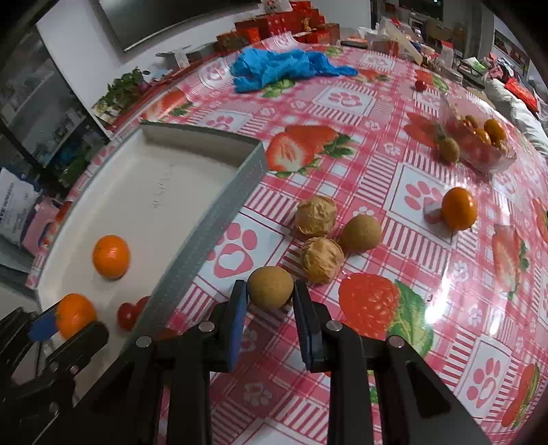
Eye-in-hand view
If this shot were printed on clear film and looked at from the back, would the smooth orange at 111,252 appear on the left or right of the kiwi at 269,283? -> Right
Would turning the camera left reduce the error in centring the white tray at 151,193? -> Yes
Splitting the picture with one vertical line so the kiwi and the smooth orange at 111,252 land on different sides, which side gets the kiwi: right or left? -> Right
